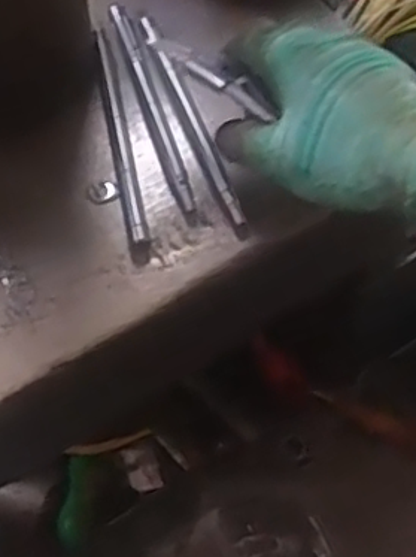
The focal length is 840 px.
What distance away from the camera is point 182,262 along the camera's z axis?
0.474 m

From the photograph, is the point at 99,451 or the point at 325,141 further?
the point at 99,451

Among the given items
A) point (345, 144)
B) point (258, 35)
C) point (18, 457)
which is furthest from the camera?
point (18, 457)

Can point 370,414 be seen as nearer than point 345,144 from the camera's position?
No

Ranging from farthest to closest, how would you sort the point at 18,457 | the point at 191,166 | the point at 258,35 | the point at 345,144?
the point at 18,457, the point at 191,166, the point at 258,35, the point at 345,144

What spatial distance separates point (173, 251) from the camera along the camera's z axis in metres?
0.477

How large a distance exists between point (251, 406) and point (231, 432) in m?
0.033

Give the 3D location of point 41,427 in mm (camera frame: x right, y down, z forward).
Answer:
(-163, 144, 819)

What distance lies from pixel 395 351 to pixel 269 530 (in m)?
0.238

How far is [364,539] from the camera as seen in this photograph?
81.3cm

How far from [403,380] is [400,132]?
56.6 centimetres

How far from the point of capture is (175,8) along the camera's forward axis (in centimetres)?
56.1

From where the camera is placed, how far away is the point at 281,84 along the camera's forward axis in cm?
43.1

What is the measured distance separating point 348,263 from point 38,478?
387 mm

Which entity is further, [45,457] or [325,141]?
[45,457]

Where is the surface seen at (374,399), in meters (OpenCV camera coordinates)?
(0.178, 0.128, 0.929)

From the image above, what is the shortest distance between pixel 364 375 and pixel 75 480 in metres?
0.329

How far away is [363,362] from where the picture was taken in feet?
3.029

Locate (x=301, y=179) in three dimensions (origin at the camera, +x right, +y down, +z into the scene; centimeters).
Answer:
(4.6, -4.9, 41.9)

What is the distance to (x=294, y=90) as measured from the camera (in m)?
0.423

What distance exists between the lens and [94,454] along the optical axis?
82.6 centimetres

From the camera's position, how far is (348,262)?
0.904 meters

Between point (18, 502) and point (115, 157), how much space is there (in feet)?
1.293
